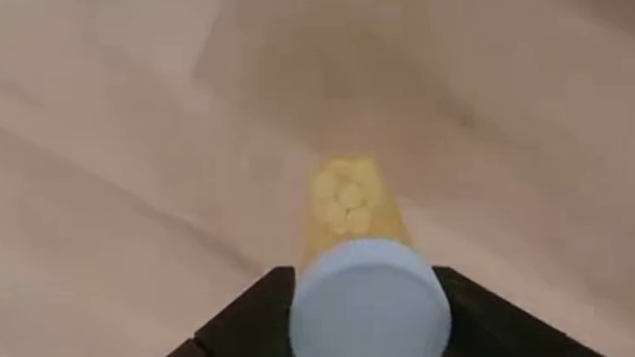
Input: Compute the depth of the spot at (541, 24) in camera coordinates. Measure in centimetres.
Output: 17 centimetres
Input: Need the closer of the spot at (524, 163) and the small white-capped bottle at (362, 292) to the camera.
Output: The small white-capped bottle at (362, 292)
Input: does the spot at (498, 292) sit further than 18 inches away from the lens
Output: No
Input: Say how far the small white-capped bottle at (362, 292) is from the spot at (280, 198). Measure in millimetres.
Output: 106 millimetres
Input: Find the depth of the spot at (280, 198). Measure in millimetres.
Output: 192 millimetres
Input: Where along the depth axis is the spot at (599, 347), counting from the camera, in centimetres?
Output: 20 centimetres
